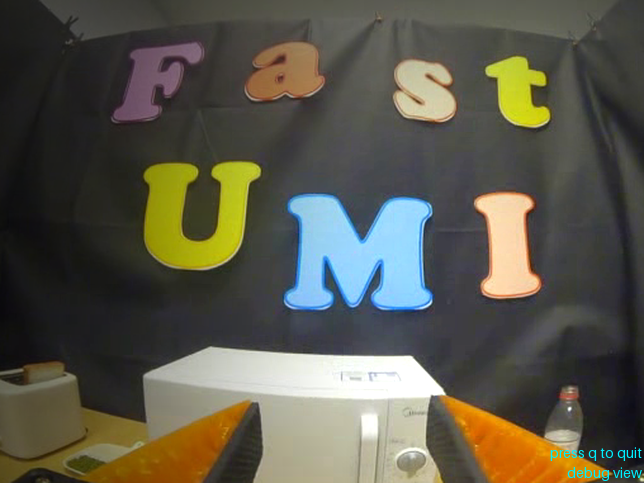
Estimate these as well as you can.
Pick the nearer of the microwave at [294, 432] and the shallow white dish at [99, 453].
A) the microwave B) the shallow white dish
A) the microwave

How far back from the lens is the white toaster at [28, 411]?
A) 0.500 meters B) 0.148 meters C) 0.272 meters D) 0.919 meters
A) 0.500 meters

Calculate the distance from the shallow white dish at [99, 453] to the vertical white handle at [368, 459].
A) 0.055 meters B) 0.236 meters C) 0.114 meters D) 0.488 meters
D) 0.488 meters

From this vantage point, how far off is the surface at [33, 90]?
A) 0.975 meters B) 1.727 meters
A) 0.975 meters

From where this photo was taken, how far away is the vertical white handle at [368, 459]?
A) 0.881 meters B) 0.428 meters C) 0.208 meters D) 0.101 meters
B) 0.428 meters

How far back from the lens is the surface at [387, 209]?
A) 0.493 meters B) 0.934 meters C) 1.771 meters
B) 0.934 meters

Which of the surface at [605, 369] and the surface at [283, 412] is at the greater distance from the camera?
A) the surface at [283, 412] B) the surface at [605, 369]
B) the surface at [605, 369]

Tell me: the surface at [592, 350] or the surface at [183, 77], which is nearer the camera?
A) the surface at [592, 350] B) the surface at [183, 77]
A) the surface at [592, 350]

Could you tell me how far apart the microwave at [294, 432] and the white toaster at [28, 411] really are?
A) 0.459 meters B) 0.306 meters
A) 0.459 meters

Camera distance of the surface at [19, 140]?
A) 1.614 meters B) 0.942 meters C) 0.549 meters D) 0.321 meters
B) 0.942 meters

